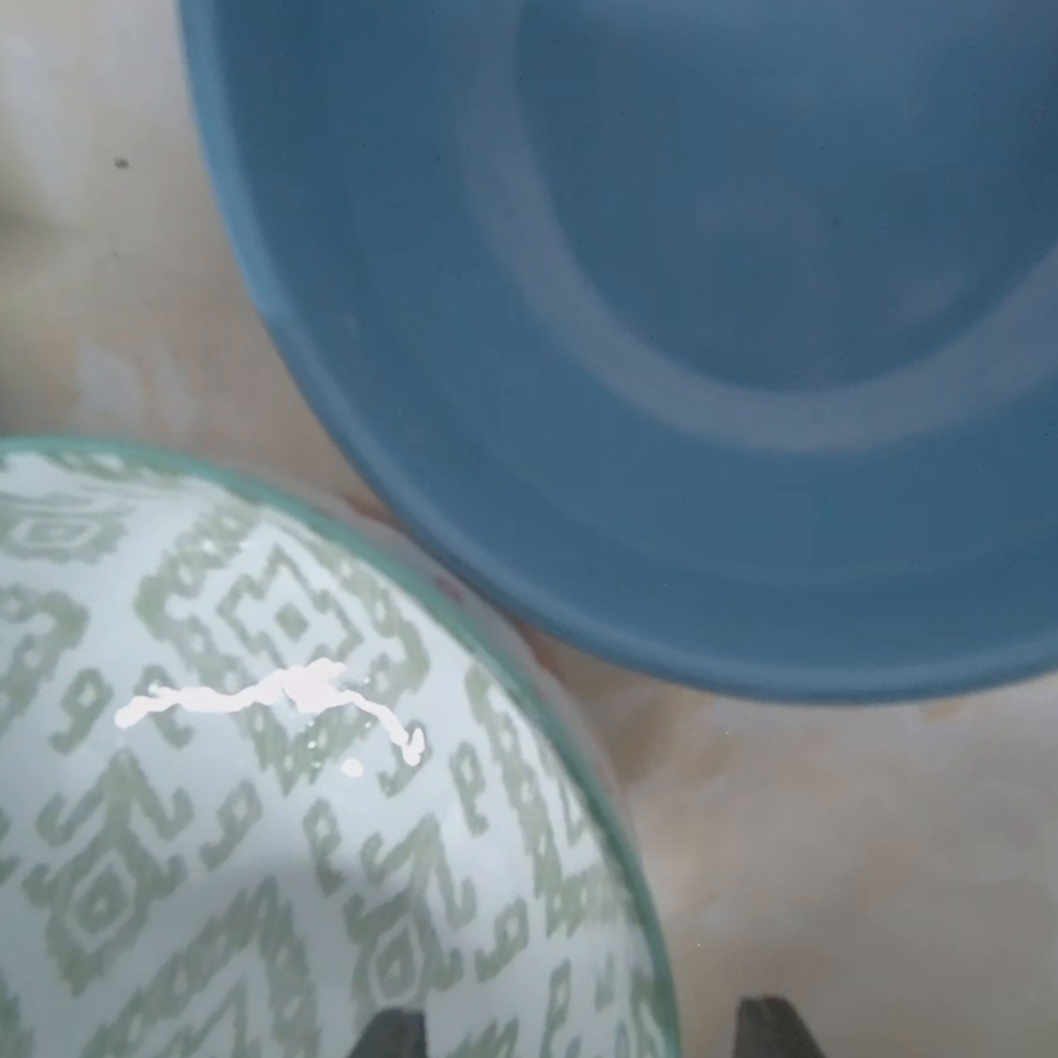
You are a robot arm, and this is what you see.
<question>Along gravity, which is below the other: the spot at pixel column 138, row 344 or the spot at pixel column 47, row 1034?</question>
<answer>The spot at pixel column 138, row 344</answer>
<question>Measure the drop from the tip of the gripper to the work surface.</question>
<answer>4.8 cm</answer>
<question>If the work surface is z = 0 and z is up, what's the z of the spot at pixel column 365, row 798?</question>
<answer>2.0 cm</answer>
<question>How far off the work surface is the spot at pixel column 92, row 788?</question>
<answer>2.9 cm</answer>
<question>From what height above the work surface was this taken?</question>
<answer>12.0 cm</answer>
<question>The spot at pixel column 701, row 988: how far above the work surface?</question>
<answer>0.0 cm</answer>
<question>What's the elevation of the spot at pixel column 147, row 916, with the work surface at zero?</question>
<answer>3.2 cm</answer>
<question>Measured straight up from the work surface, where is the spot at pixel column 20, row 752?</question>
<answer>3.4 cm</answer>
